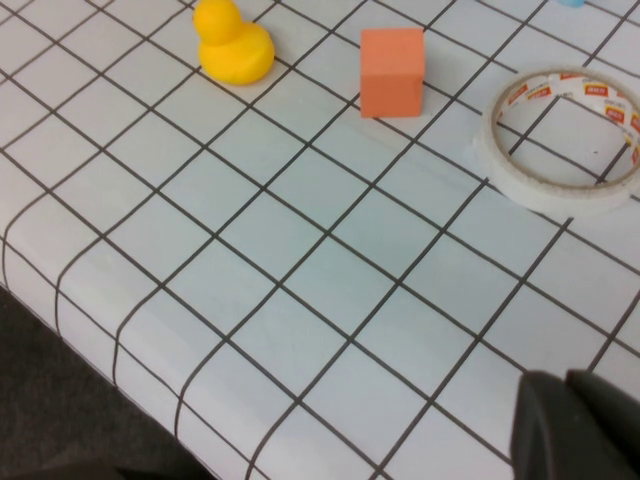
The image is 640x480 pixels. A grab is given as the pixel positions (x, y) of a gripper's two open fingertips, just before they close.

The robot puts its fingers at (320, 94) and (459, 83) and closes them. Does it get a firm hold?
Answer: Yes

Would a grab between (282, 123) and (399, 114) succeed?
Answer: No

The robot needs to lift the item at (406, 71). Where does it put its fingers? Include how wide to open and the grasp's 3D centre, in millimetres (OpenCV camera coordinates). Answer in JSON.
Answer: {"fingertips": [[341, 85], [438, 85]], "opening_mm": 58, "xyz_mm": [47, -98, 365]}

